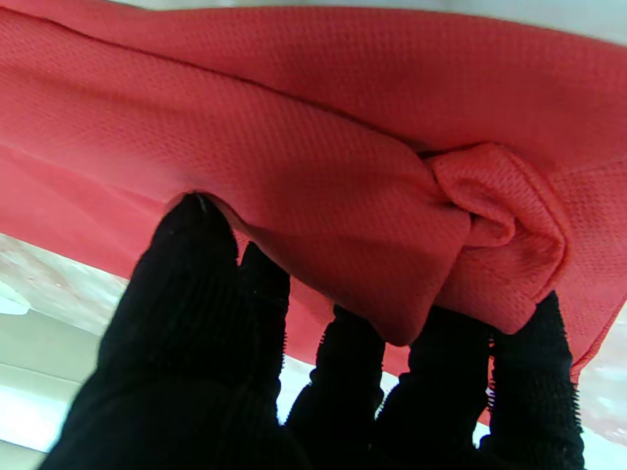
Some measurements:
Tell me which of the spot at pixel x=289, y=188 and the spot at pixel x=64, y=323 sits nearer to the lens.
the spot at pixel x=289, y=188
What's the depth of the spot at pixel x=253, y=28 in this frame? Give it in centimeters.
9.7 cm
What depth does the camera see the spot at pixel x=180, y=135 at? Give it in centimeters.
10.9 cm
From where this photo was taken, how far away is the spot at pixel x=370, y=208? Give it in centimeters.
10.5 cm
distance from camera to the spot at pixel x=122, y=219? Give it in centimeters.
20.5 cm
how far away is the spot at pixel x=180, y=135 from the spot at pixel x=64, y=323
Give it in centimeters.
56.2 cm
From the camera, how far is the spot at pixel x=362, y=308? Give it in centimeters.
11.3 cm
